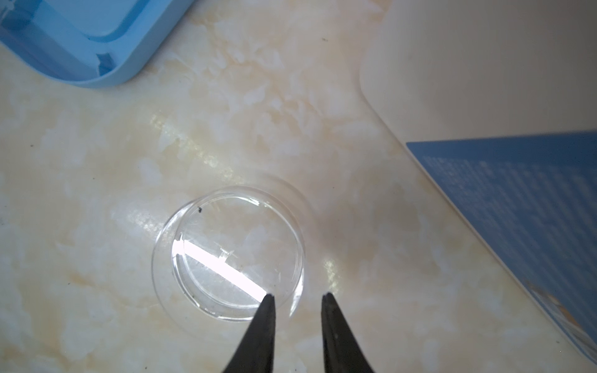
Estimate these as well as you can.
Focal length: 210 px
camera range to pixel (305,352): 15 centimetres.
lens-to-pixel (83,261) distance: 14 centimetres.
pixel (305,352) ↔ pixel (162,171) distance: 15 centimetres.
